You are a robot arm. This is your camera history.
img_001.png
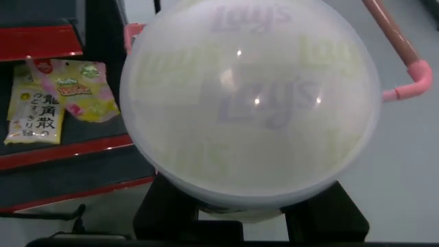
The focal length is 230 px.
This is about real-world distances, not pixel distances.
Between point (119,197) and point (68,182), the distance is 22.3 centimeters.
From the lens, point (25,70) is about 68.9 centimeters away.
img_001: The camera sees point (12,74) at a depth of 69.3 centimeters.
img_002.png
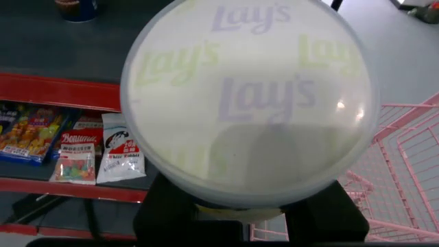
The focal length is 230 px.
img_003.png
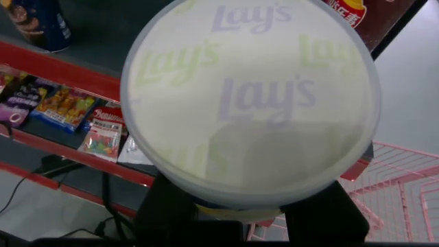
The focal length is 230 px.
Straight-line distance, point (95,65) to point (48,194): 102.2 centimeters.
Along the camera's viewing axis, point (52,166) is 102.1 centimeters out.
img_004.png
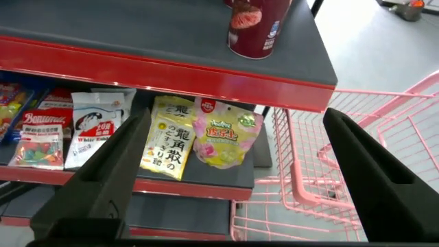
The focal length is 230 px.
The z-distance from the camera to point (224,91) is 29.0 centimeters.
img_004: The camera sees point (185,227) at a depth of 92.2 centimeters.
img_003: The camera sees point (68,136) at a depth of 71.6 centimeters.
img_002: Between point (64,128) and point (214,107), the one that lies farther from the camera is point (64,128).
